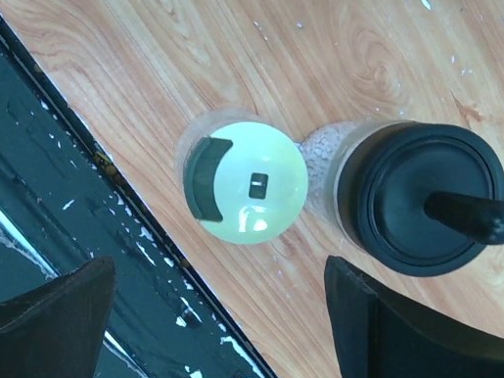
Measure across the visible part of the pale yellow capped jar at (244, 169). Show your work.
True span ≈ 4.5 cm
Edge pixels: (196, 218), (282, 132)
Span in the image = √((282 - 196)² + (218 - 132)²) = 122 px
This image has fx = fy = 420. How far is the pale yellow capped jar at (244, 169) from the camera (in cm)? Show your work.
Distance = focal length · true span / span in the image = 420 · 4.5 / 122 = 15.5 cm
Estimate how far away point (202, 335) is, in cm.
28.4
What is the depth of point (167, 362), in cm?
28.6
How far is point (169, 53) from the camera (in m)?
0.25
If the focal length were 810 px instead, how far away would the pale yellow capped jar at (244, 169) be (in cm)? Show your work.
Distance = focal length · true span / span in the image = 810 · 4.5 / 122 = 29.9 cm
